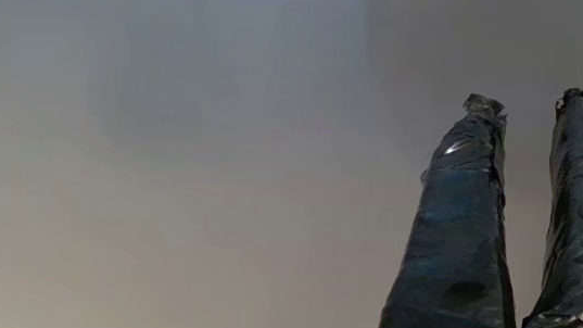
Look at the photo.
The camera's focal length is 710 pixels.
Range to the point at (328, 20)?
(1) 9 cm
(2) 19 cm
2
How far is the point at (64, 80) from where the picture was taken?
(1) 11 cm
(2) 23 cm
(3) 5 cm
2
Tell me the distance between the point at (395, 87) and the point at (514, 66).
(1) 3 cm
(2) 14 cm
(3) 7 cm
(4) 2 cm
1
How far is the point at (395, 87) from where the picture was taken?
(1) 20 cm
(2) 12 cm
1
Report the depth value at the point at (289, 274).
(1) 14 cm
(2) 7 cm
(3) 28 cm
3
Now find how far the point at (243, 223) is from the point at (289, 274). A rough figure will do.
3 cm
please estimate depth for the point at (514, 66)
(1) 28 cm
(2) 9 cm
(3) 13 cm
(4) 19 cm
4
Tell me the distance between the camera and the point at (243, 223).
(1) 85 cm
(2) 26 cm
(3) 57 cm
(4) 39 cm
2
